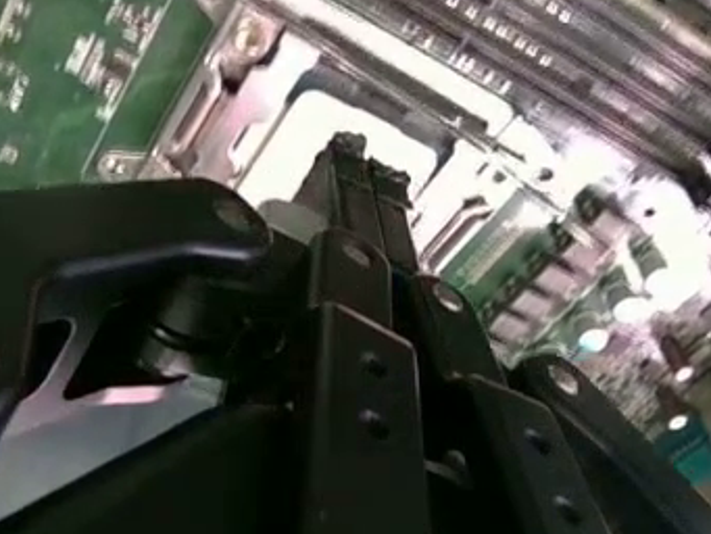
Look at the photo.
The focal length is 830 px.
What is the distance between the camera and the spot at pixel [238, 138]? 7.8 in
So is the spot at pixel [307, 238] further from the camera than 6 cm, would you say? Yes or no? yes
